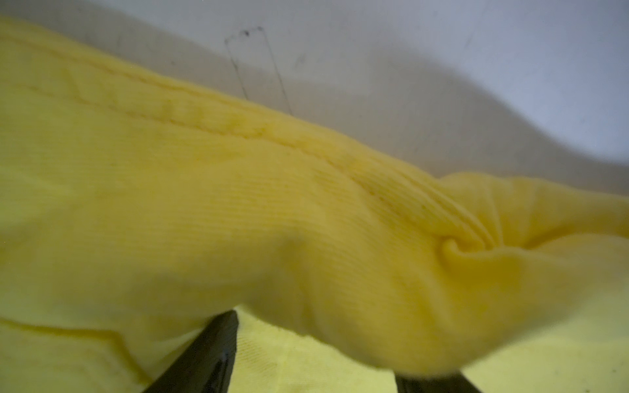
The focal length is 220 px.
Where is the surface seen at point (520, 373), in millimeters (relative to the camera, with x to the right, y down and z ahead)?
(116, 93, 123)

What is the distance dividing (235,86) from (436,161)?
0.072 metres

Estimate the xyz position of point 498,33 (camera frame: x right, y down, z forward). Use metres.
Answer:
(0.057, -0.047, 0.068)

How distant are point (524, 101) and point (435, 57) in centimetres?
3.6

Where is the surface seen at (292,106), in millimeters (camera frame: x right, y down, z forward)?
(-7, -26, 69)

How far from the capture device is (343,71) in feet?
0.221

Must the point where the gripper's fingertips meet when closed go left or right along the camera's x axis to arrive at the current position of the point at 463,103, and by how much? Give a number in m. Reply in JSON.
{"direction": "right", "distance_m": 0.050}

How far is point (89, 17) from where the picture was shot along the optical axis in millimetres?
57

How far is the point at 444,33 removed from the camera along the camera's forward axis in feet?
0.217

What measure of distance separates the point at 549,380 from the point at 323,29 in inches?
8.21

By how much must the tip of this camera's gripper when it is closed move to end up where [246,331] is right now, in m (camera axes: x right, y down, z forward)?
(-0.028, 0.003, -0.003)

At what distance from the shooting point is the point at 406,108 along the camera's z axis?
0.238 ft

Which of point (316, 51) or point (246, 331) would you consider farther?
point (246, 331)

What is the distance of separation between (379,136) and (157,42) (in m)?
0.070

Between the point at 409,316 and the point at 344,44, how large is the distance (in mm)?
76

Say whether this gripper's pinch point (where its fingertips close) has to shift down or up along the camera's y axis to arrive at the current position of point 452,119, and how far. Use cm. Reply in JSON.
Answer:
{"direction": "up", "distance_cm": 7.5}

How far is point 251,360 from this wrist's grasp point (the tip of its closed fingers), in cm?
3.4

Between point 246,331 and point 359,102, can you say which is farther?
point 246,331

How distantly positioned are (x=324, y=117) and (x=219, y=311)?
6.7 cm

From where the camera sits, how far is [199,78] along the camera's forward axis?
6.4cm

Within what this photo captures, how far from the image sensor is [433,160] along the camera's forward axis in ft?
0.260

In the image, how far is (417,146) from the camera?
7.7 cm

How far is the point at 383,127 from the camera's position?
0.074 metres

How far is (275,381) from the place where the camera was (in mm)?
104
